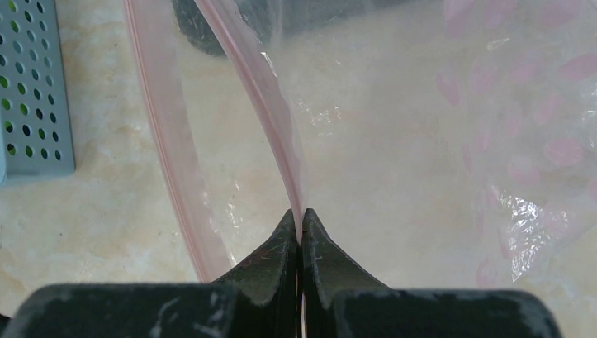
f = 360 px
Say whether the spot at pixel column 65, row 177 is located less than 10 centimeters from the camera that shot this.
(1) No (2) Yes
1
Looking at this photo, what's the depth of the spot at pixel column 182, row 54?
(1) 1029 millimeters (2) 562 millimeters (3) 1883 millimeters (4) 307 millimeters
4
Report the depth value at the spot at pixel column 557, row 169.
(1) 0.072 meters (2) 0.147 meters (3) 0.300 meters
3
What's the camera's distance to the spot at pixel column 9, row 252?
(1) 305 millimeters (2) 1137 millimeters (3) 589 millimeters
1
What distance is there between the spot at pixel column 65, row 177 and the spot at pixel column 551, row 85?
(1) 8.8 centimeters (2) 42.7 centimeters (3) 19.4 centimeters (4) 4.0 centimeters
2
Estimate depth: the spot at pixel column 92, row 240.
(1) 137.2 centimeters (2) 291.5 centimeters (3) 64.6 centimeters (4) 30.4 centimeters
4
